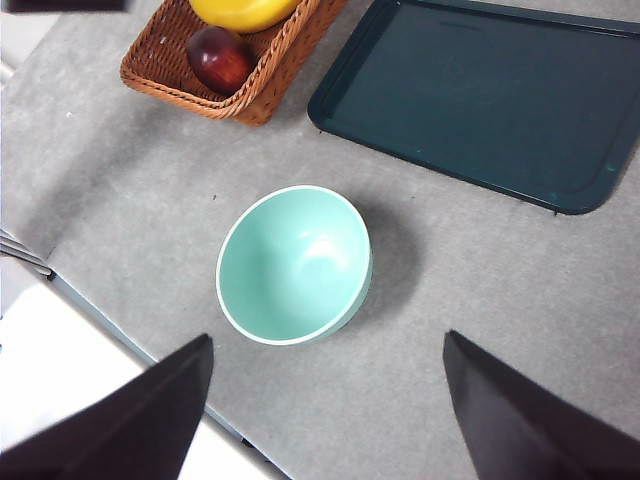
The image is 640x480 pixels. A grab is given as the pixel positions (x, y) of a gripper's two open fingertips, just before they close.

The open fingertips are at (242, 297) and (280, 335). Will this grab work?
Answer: No

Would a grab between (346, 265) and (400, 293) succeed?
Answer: Yes

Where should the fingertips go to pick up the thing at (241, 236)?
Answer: [[311, 251], [358, 182]]

